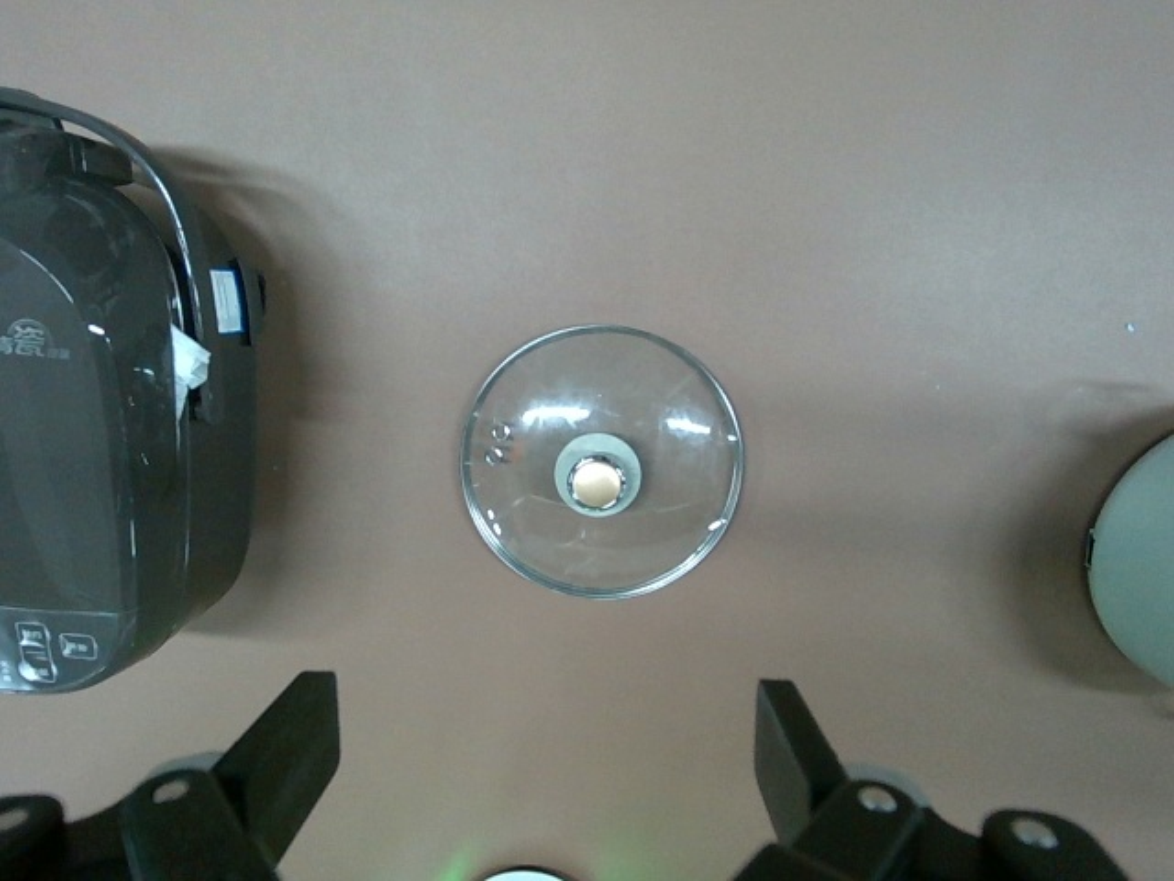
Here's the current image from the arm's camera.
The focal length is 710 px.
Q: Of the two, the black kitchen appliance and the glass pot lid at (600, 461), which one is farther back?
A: the glass pot lid
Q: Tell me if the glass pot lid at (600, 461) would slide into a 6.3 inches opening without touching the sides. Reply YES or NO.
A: NO
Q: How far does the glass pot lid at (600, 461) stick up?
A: roughly 2.1 inches
